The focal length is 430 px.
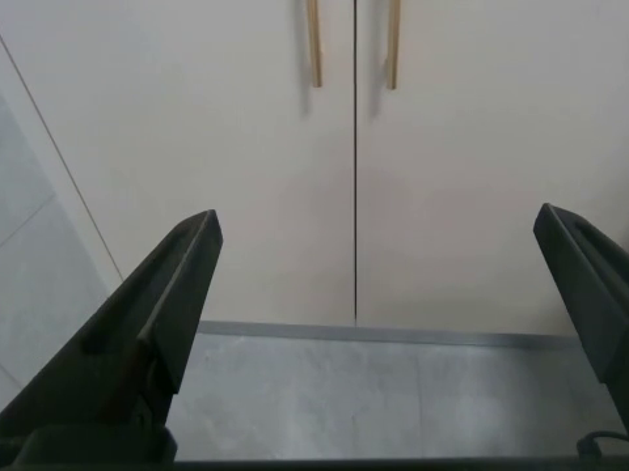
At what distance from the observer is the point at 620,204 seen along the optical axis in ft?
1.705

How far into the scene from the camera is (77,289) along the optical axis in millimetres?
649

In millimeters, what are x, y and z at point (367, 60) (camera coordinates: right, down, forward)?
(57, -187, 443)

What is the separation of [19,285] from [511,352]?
0.810 m

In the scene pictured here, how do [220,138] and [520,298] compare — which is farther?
[520,298]

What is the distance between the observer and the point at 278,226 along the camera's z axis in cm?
59.8

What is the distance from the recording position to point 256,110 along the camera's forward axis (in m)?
0.492

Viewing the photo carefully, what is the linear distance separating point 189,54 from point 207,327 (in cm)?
52.9

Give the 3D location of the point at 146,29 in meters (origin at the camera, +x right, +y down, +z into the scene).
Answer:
(-0.175, -0.216, 0.449)

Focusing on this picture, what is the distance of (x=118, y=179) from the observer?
0.575 m

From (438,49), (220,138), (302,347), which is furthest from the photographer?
(302,347)

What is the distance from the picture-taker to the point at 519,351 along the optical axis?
2.560ft

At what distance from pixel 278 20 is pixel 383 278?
1.262ft

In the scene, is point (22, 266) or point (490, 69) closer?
point (490, 69)

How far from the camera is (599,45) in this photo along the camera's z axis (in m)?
0.405

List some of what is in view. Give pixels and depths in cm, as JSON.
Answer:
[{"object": "cabinet doors", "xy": [357, 144], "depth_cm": 50.6}]

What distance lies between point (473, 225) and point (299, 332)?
410 mm

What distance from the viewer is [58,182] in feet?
1.927
